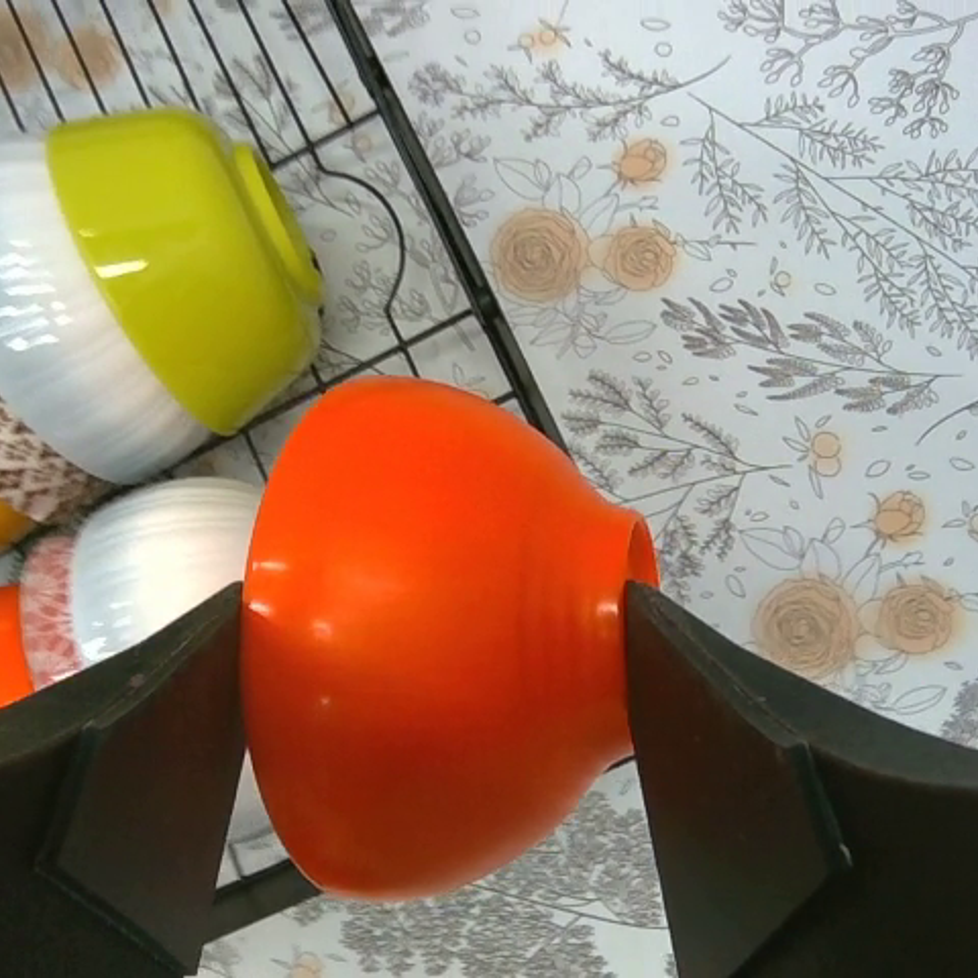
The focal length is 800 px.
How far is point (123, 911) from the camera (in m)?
0.084
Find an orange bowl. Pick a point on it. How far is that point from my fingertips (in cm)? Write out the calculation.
Where the fingertips would meet: pixel (441, 601), depth ≈ 14.9 cm
Orange bowl: pixel (410, 591), depth ≈ 12.8 cm
Forward = object depth − fingertip depth = 12.8 − 14.9 = -2.1 cm
Right of the fingertips ≈ -0.5 cm
Down from the fingertips ≈ -0.4 cm
Distance = √(forward² + right² + down²) = √((-2.1)² + (-0.5)² + (-0.4)²) = 2.2 cm
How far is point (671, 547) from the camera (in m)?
0.315
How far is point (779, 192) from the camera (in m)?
0.316
